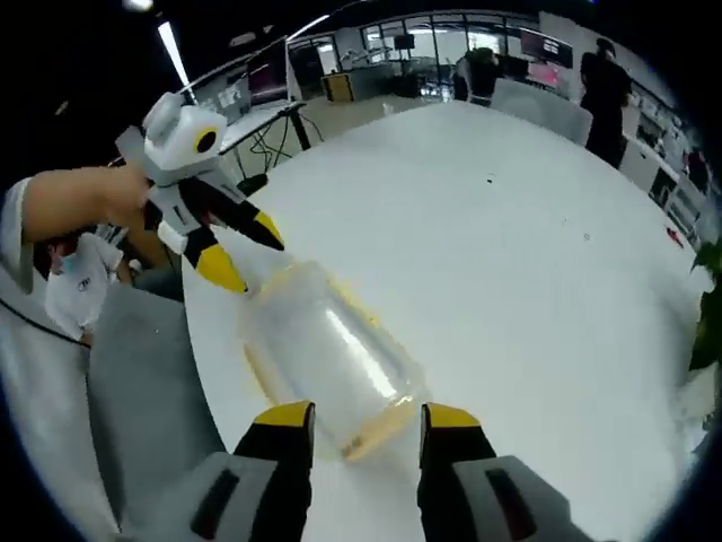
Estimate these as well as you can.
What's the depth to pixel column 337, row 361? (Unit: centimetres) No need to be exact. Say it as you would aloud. Twenty-five centimetres
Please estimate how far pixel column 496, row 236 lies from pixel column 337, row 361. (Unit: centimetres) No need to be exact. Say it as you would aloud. Twenty-seven centimetres
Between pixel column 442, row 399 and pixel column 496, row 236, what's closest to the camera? Pixel column 442, row 399
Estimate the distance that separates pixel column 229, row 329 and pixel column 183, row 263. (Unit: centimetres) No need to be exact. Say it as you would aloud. Twenty-nine centimetres
